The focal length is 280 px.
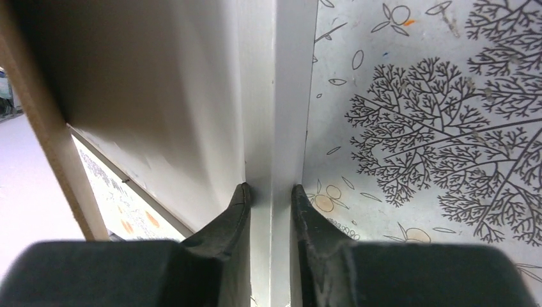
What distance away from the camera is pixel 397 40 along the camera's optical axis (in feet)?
0.30

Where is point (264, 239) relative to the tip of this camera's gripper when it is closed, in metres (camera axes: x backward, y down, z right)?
(-0.006, 0.028, -0.004)

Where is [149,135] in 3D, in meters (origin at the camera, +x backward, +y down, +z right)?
(-0.239, -0.018, -0.108)

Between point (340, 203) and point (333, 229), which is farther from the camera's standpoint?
point (340, 203)

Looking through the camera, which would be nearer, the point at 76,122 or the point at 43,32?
the point at 43,32

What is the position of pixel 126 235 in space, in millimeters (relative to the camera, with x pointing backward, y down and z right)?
(-557, 159, -298)

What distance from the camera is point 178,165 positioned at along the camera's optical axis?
0.23 metres

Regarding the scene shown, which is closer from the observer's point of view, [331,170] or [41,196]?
[331,170]

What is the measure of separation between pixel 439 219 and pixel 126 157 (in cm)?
30.2

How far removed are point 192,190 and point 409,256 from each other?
8.60 inches

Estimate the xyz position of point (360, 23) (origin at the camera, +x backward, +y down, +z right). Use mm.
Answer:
(-97, -47, 31)

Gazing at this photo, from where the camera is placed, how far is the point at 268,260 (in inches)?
6.39

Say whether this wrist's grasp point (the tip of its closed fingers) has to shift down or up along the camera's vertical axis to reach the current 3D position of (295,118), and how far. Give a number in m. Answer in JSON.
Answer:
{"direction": "up", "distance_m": 0.035}

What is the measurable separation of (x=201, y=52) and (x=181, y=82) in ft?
0.10

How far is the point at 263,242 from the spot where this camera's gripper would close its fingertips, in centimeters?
3.2

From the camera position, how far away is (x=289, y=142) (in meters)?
0.13

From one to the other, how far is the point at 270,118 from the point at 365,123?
0.04m

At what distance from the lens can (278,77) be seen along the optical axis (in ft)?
0.35

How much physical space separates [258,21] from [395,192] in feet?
0.29

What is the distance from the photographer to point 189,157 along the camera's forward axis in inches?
8.15

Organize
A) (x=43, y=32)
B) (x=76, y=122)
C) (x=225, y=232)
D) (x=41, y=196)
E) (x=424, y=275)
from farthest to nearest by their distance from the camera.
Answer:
(x=41, y=196) > (x=76, y=122) > (x=43, y=32) > (x=225, y=232) > (x=424, y=275)

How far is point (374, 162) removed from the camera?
0.12 m

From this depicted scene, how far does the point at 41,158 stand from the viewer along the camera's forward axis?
697 mm

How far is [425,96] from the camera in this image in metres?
0.09

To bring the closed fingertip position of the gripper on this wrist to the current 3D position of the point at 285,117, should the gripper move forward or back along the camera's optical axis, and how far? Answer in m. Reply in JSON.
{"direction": "back", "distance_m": 0.032}

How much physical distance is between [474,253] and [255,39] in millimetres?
96

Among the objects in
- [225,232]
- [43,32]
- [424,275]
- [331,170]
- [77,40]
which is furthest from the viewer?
[43,32]
